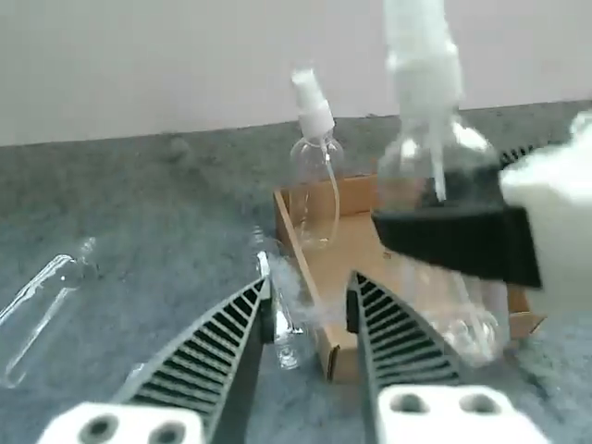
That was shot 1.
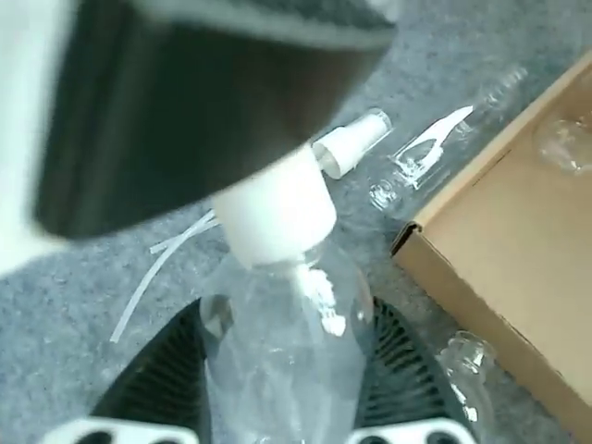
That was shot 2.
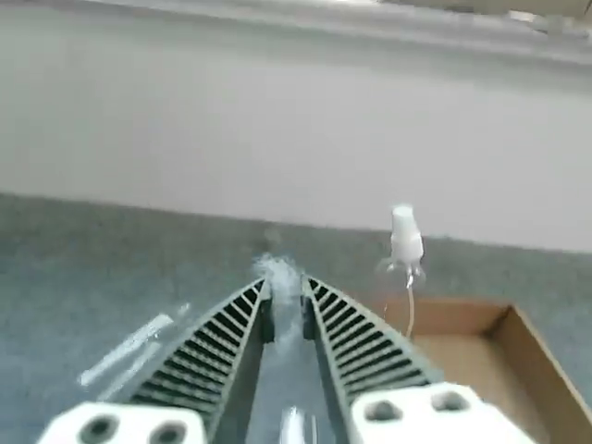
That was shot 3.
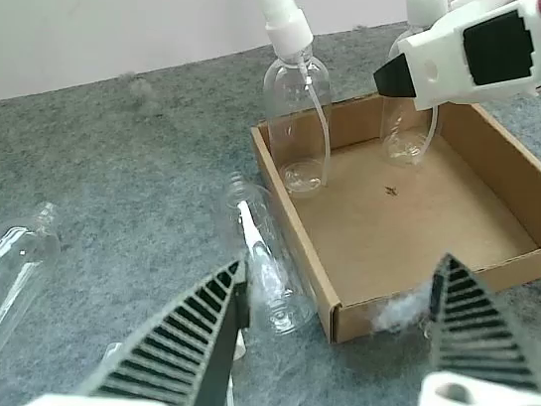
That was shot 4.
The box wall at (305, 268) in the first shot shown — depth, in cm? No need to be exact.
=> 28 cm
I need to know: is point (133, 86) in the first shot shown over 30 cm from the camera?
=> Yes
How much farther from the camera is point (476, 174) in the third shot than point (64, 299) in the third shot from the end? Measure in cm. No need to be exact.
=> 30 cm
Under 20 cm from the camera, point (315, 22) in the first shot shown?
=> No
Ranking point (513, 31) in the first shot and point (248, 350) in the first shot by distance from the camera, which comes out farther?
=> Point (513, 31) in the first shot
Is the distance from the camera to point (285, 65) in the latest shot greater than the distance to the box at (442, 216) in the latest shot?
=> No
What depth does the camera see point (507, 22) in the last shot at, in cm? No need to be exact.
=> 16 cm
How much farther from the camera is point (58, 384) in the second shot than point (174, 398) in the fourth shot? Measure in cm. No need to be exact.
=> 9 cm
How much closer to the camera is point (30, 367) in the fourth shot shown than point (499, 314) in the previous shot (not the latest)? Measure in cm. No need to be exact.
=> 13 cm
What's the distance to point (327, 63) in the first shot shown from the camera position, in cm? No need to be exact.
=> 46 cm
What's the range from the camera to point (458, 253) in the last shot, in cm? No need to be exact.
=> 28 cm
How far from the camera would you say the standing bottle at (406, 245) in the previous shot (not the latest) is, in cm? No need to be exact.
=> 31 cm
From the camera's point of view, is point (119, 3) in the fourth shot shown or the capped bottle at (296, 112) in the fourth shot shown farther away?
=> Point (119, 3) in the fourth shot shown
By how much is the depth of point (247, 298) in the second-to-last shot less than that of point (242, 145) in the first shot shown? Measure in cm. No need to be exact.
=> 33 cm
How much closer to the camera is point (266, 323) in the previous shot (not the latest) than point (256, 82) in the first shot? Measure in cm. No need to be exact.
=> 33 cm
